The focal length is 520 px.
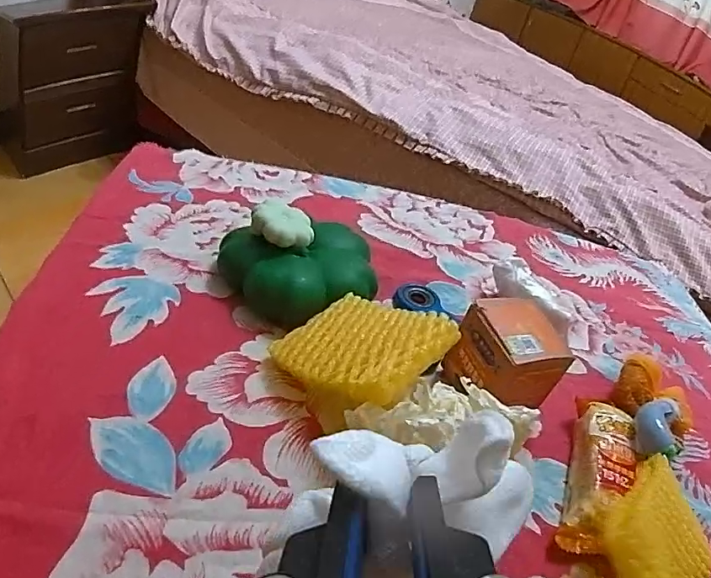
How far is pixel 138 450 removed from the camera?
0.20 metres

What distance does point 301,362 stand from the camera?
9.23 inches

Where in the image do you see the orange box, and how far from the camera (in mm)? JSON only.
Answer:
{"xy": [514, 352], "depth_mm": 231}

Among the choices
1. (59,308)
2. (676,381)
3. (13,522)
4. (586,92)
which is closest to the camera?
(13,522)

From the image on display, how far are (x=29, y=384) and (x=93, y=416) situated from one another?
40 millimetres

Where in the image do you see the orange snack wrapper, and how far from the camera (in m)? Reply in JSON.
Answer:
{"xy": [607, 474], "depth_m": 0.219}

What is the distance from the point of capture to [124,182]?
14.57 inches

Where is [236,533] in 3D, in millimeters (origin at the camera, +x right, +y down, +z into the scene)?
(-48, 94, 182)

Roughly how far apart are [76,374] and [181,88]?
50.04 inches

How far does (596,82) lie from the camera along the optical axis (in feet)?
8.89

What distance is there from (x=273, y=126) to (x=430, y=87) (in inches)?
13.87

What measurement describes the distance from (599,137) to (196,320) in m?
1.24

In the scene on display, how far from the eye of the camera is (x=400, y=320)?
236 millimetres

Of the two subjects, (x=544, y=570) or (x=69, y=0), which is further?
(x=69, y=0)

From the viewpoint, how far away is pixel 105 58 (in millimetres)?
1317

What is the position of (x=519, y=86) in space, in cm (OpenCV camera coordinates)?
(48.8, -63.7, 145.4)

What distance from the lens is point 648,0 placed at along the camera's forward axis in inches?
99.43

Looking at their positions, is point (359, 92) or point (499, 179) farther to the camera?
point (359, 92)

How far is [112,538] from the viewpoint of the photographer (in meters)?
0.17
